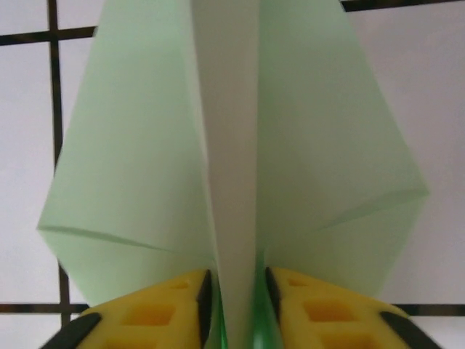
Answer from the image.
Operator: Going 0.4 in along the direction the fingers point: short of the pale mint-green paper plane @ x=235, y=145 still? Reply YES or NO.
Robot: YES.
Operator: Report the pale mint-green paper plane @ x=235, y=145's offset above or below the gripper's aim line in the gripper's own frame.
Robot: Up 1.6 in.
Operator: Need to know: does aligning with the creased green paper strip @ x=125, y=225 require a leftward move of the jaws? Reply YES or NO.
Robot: YES.
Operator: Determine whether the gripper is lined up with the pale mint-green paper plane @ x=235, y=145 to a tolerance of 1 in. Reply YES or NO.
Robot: NO.
